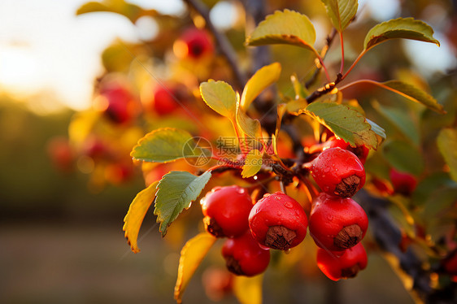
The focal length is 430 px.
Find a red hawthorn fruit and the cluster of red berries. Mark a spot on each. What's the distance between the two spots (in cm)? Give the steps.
Red hawthorn fruit: at (278, 221), depth ≈ 12.2 cm
Cluster of red berries: at (293, 221), depth ≈ 12.3 cm
Offset in the image plane ≈ 0.5 cm
Depth offset = 12.3 - 12.2 = 0.1 cm
Distance = √(offset in the image plane² + depth offset²) = √(0.5² + 0.1²) = 0.5 cm
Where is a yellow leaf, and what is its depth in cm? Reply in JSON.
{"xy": [137, 214], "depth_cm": 13.4}
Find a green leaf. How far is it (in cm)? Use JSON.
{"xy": [167, 146], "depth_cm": 14.6}
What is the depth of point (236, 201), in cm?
13.8
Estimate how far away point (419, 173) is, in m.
0.19
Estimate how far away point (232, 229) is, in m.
0.14
